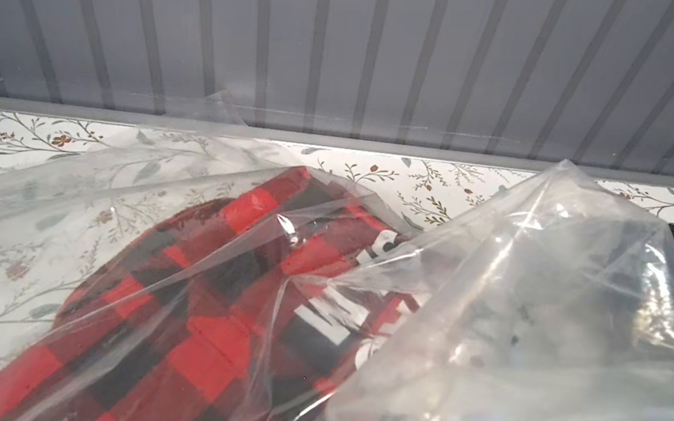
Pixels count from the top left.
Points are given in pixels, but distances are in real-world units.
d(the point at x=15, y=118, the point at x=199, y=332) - 370 mm
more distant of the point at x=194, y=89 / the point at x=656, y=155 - The point at x=656, y=155
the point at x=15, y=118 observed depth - 464 mm
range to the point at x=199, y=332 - 232 mm
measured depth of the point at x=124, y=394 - 206 mm
